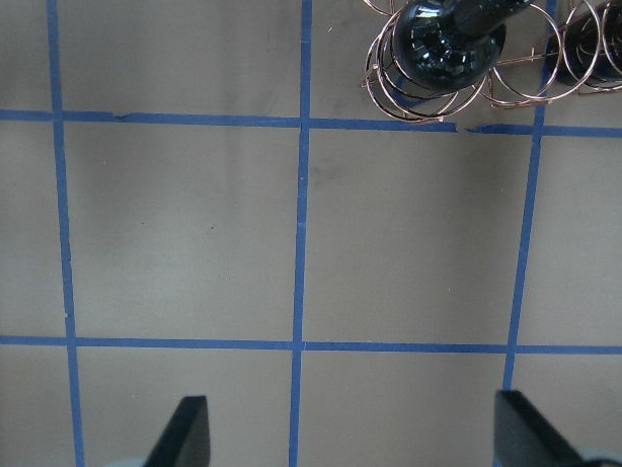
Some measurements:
How far is the spot at pixel [479, 144] from me, looking through this camera, in inches?
=> 18.7 inches
camera to the spot at pixel [200, 51] distance pls
(Unit: inches)
=> 17.9 inches
What distance is the spot at pixel [151, 447] from the camera at, in inches?
=> 21.4 inches
I want to know how far the spot at pixel [159, 91] is from the camera. (Unit: inches)
=> 18.2 inches
